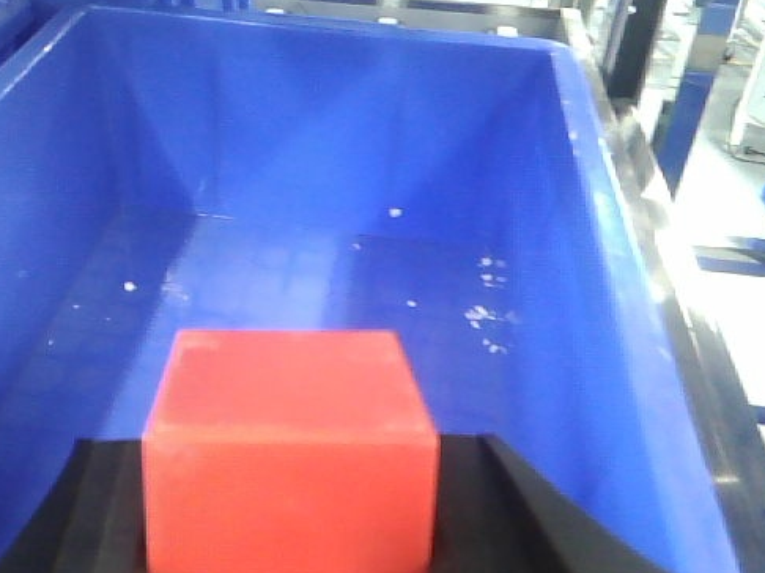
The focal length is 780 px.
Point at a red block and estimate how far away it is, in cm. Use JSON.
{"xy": [291, 439], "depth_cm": 8.4}
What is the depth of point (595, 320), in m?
0.338
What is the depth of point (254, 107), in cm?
57.4
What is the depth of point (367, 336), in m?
0.114
